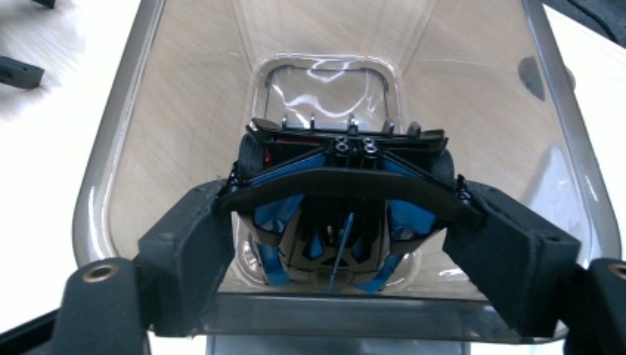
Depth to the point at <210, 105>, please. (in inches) 10.4 in
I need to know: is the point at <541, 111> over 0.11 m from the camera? yep
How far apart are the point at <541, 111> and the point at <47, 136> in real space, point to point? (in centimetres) 40.4 cm
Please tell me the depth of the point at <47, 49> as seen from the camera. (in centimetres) 28.7 cm
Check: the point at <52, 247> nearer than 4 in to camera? nope
